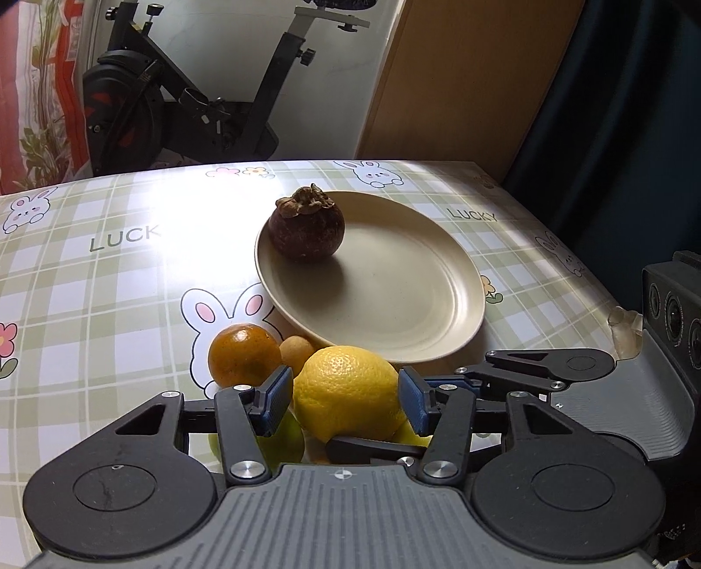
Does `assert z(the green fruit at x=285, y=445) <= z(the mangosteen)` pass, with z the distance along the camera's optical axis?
Yes
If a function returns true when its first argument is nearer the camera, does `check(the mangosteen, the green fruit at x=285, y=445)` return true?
No
